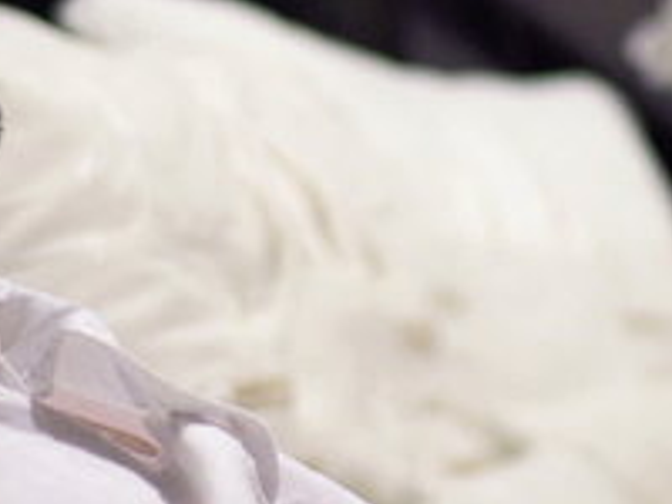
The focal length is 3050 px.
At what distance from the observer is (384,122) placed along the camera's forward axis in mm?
2366

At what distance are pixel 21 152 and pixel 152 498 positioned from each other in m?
0.57

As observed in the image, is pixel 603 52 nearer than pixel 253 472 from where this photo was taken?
No

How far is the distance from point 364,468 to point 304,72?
539mm

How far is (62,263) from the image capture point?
1.76m

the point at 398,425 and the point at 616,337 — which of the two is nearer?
the point at 398,425

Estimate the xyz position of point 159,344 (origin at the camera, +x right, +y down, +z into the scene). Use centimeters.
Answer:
(-10, 5, 180)

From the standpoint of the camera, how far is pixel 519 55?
298 cm

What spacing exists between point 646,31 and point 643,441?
0.77 m

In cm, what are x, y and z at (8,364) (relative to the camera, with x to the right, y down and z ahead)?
(-14, 5, 133)

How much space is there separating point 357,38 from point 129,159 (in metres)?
0.99

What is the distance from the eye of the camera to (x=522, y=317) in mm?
2268

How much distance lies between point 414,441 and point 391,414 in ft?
0.10

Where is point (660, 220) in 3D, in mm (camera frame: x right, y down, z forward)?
(280, -28, 2630)

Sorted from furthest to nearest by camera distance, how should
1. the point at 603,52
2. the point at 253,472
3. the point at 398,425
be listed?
the point at 603,52
the point at 398,425
the point at 253,472

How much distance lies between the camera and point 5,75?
1820 millimetres

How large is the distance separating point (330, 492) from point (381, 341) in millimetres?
680

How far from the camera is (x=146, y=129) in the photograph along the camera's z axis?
6.34 feet

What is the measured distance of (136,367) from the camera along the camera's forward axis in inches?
52.2

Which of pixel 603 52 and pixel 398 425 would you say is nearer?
pixel 398 425

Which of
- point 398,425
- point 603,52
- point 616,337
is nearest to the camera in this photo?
point 398,425

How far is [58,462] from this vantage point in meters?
1.23

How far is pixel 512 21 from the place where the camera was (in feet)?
9.77
